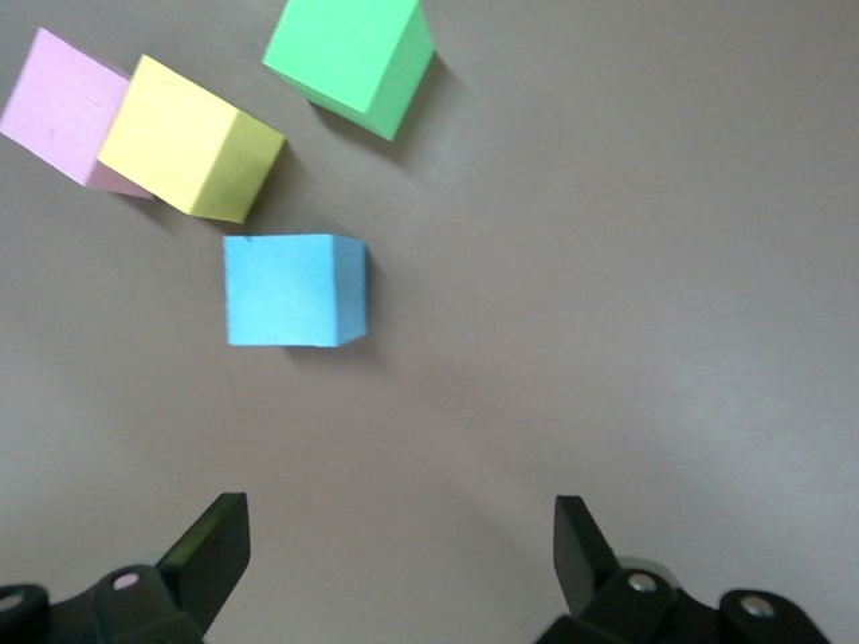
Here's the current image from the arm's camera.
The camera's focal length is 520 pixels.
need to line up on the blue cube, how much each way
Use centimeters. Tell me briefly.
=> 6.2 centimetres left and 7.2 centimetres up, then it's aligned.
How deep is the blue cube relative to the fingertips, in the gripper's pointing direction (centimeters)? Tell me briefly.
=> Looks like 11.6 centimetres.
